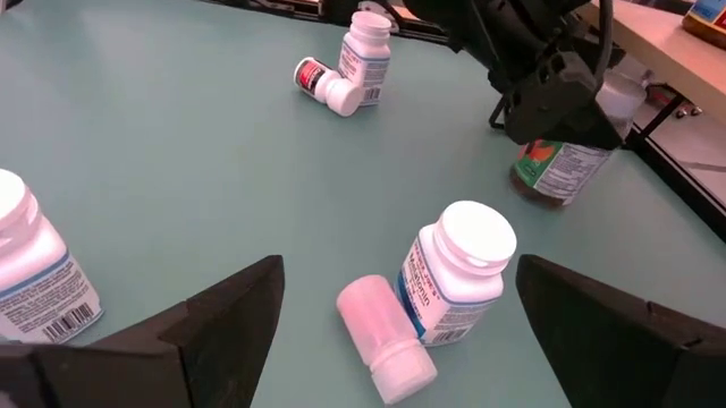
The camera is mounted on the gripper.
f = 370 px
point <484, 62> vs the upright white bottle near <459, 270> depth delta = 10.0 cm.
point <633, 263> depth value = 31.2 cm.
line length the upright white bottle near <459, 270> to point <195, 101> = 28.9 cm.
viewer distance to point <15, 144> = 26.1 cm.
